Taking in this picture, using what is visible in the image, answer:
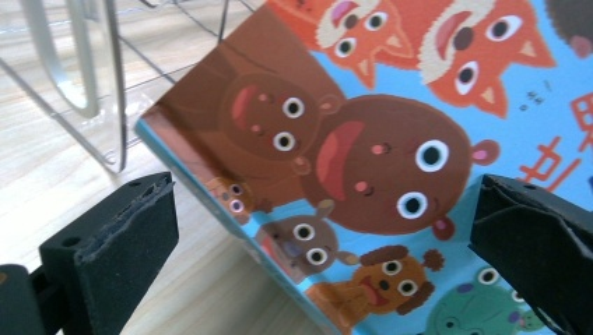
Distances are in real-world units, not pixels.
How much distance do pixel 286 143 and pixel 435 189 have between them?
5.0 centimetres

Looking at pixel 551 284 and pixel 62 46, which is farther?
pixel 62 46

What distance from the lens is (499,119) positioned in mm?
90

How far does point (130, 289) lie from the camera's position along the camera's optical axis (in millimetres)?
68

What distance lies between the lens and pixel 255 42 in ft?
0.256

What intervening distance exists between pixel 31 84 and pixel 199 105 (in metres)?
0.172

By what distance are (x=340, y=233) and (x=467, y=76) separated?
0.202 ft

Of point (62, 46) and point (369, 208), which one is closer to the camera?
point (369, 208)

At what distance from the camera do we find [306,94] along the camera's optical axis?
8.1 cm

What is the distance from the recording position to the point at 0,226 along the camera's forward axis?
13.8 centimetres

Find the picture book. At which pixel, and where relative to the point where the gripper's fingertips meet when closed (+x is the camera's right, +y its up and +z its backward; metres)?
[392,159], offset (0.020, 0.010, 0.021)

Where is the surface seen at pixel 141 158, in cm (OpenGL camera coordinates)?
(-9.4, 0.6, -18.4)

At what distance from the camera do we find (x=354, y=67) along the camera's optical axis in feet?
0.280

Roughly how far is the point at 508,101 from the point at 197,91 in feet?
0.296

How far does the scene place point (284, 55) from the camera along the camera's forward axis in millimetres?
79

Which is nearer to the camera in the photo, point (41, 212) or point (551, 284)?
point (551, 284)

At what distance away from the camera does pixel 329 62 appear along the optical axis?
0.085 m

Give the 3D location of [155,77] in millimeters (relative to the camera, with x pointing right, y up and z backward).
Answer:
(-106, 68, -228)
